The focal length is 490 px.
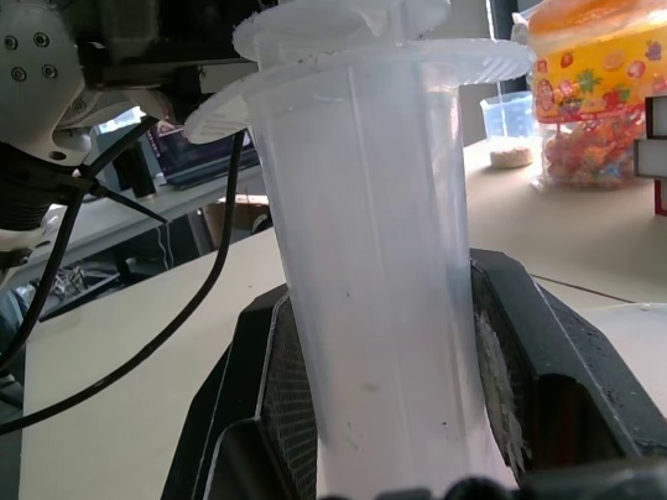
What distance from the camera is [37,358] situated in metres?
0.46

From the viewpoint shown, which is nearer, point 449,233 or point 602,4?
point 449,233

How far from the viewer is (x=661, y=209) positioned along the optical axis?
0.43 metres

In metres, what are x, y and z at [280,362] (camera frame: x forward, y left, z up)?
(0.074, 0.008, -0.017)

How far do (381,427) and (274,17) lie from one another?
68 mm

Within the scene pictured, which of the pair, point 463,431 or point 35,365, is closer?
point 463,431

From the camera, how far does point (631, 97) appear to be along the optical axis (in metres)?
0.46

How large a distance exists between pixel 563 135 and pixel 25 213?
0.48 meters

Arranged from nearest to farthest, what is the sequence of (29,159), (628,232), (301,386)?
(301,386) → (29,159) → (628,232)

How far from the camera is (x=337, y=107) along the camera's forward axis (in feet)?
0.23

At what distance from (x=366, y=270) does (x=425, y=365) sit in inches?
0.76

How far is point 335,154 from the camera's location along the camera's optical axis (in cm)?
7.2

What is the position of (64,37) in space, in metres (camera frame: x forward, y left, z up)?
(0.190, 0.103, 0.082)

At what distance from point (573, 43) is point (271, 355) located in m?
0.51

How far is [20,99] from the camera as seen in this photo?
0.20 m

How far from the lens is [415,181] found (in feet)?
0.24

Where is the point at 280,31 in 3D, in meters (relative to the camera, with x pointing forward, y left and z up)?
(0.075, 0.008, 0.033)

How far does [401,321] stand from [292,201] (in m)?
0.03

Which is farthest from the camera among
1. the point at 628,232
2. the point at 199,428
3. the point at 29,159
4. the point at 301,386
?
the point at 628,232

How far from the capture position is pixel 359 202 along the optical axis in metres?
0.07

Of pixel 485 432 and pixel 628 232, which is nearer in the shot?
pixel 485 432

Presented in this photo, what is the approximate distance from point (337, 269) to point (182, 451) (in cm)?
3.4

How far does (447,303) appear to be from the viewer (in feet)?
0.26
